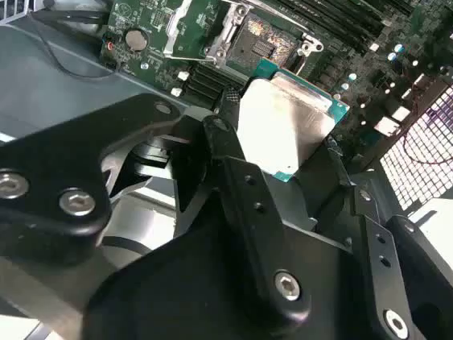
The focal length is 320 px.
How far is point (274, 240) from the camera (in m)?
0.071
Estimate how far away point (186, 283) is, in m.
0.061
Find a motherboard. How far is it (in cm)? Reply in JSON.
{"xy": [354, 22], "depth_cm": 29.5}
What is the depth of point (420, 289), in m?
0.096
